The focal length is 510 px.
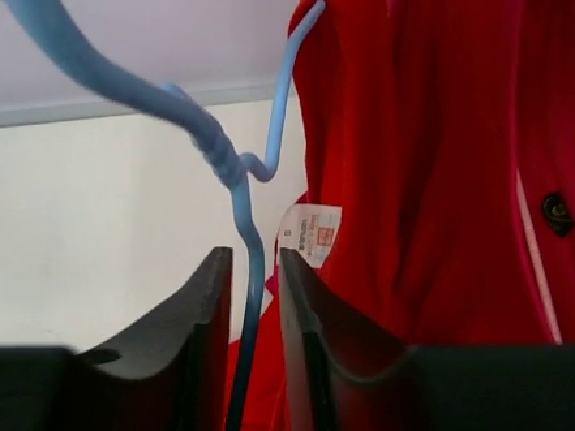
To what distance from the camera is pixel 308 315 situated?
0.10m

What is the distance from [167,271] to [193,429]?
0.50 metres

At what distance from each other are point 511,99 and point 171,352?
181 millimetres

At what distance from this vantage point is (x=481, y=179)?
0.25m

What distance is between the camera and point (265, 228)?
574mm

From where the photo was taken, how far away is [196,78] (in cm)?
63.7

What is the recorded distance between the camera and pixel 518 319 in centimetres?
22.9

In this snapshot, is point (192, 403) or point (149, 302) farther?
point (149, 302)

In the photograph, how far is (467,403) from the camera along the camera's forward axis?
0.03 metres

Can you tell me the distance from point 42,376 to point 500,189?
0.726ft

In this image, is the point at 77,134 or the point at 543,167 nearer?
the point at 543,167

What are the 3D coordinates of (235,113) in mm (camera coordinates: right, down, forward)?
(-66, -129, 638)

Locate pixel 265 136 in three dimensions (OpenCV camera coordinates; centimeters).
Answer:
(-2.8, -9.7, 62.1)

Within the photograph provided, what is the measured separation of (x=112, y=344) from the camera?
0.08 metres

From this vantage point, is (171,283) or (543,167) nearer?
(543,167)

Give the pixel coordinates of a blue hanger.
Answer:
(228, 155)

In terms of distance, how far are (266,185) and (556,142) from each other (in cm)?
41.2

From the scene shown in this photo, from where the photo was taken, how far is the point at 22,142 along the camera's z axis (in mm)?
651
